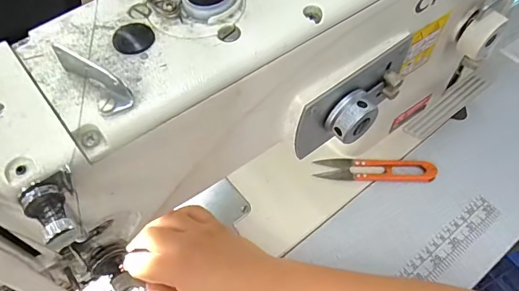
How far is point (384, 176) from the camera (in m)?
0.414
